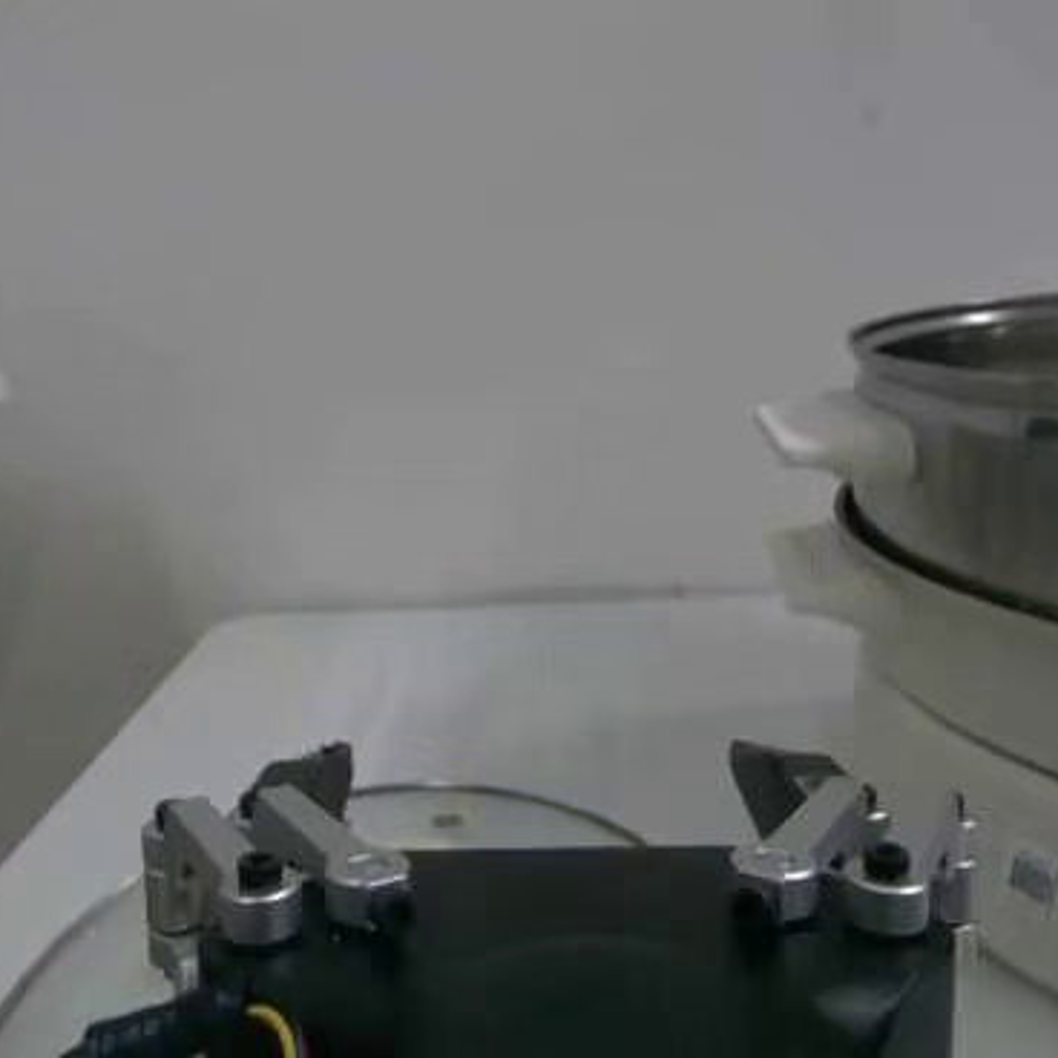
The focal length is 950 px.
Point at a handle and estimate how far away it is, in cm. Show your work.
Location: (835, 435)
Opposite edges: (769, 437), (912, 437)
Apparent size = 912 − 769 = 143 px
Actual size ≈ 5.0 cm
Depth = focal length × actual size / apparent size = 950 × 5.0 / 143 = 33.2 cm
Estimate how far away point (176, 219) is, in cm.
66.3
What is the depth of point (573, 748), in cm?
51.6
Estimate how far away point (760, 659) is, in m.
0.60
